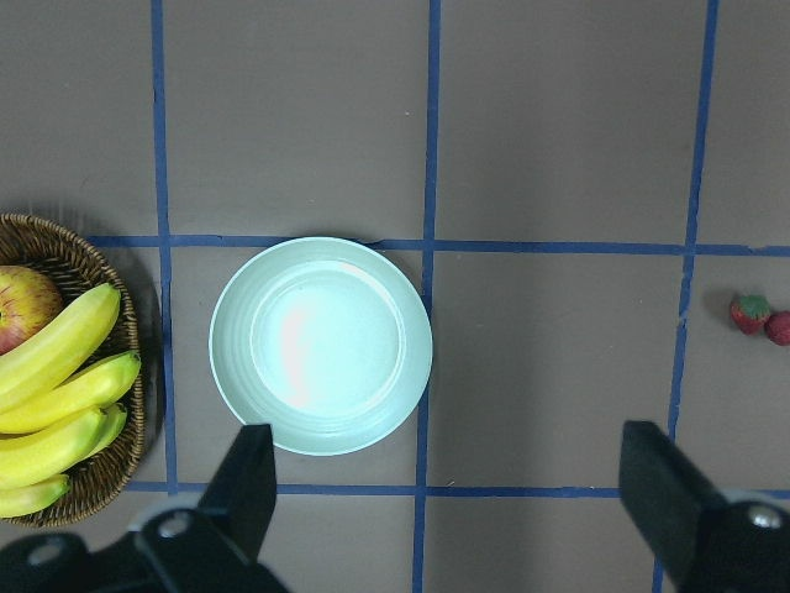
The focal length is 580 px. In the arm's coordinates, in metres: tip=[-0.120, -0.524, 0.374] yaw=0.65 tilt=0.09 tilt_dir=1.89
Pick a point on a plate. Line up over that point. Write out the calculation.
Plate: pixel (322, 342)
Spot straight below the gripper: (415, 293)
Error right in the image ≈ -0.085 m
Error up in the image ≈ -0.047 m
Image right, in the arm's axes = (cos(yaw), sin(yaw)) = (cos(0.65), sin(0.65)) = (0.796, 0.605)
Image up, in the arm's axes = (-sin(yaw), cos(yaw)) = (-0.605, 0.796)
Move = error right × image right + error up × image up = -0.085 × (0.796, 0.605) + (-0.047) × (-0.605, 0.796) = (-0.039, -0.089) m
Goal = tip + move = (-0.120, -0.524) + (-0.039, -0.089) = (-0.159, -0.613) m
Distance to move = √((-0.039)² + (-0.089)²) = 0.097 m
Lined up already (within 0.02 m)? 0.097 ≥ 0.02, so no
